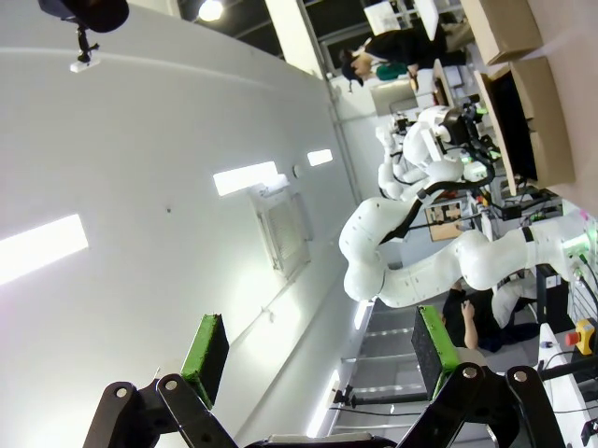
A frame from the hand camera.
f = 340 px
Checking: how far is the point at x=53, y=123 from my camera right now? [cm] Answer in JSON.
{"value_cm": 135.9}
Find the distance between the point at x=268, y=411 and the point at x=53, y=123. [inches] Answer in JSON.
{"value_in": 102.2}
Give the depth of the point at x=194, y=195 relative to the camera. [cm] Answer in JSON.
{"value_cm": 232.7}
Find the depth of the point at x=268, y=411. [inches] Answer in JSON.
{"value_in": 101.9}
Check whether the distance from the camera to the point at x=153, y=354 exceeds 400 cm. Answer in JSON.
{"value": false}
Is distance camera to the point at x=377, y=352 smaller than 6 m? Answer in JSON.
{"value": true}
